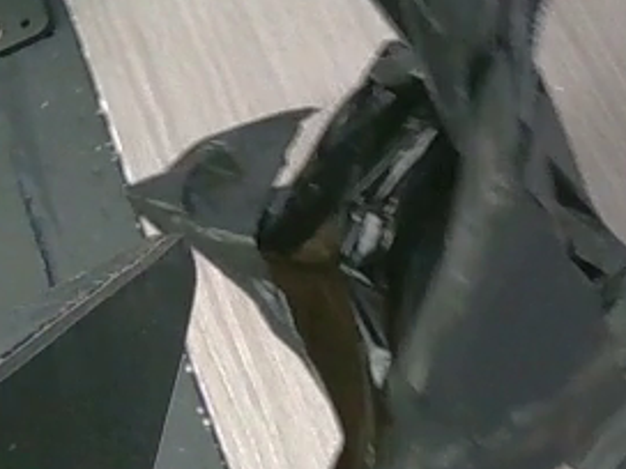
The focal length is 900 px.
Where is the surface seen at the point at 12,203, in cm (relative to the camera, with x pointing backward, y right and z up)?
(-56.4, -17.5, 2.0)

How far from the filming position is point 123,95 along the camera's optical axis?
56.3 centimetres

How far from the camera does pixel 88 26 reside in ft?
1.90

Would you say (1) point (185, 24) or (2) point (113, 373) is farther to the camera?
(1) point (185, 24)

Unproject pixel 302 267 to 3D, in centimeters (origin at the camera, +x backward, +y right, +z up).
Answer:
(-30.0, -0.3, -1.0)

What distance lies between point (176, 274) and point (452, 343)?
0.08m

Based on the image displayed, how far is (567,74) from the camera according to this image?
0.50 metres

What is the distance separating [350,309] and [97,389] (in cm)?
19.0

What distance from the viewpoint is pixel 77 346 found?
4.44 inches

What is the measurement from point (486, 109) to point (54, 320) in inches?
5.02

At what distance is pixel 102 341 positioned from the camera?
0.396 ft

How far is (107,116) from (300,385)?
0.666 ft

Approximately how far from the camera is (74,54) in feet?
1.89

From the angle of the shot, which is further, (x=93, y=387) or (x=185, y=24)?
(x=185, y=24)

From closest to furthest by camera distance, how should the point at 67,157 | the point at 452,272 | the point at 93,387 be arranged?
the point at 93,387 → the point at 452,272 → the point at 67,157

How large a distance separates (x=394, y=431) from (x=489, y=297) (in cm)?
4.5

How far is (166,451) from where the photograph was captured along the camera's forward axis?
0.51 m

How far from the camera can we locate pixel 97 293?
0.12 meters

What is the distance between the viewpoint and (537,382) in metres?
0.23

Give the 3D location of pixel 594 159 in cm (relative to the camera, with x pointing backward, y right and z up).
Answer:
(-48.3, 15.6, 4.1)

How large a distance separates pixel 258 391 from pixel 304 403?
2.7cm

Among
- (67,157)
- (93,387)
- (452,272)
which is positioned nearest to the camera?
(93,387)
